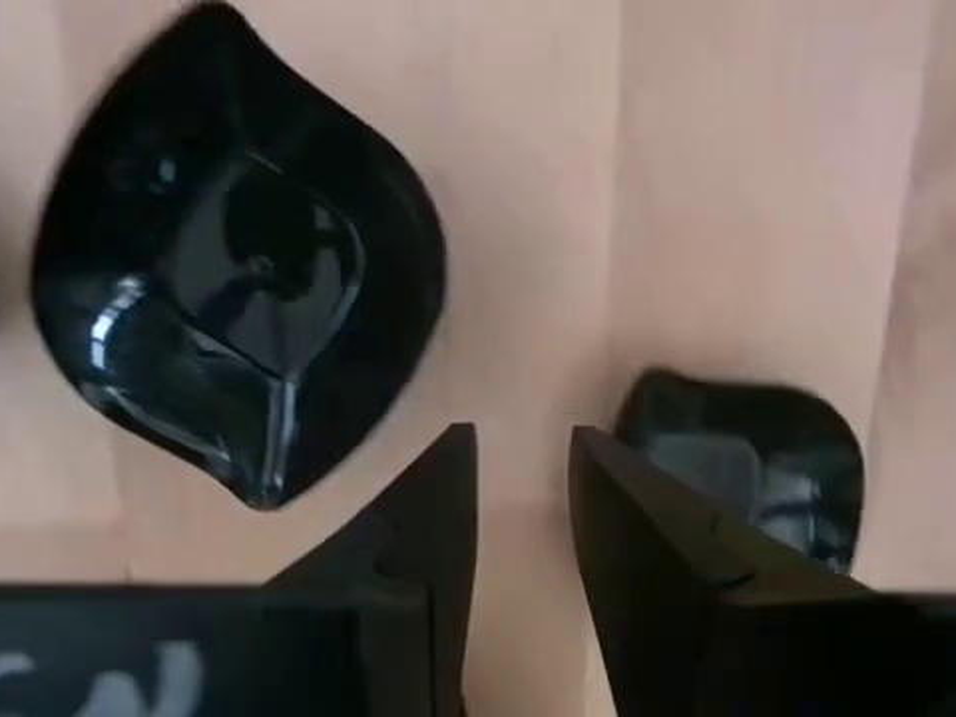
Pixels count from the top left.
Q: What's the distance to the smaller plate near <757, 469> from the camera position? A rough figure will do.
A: About 166mm.
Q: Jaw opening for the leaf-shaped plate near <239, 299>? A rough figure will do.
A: About 87mm.
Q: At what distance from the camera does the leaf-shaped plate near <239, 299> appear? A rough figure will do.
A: About 141mm.
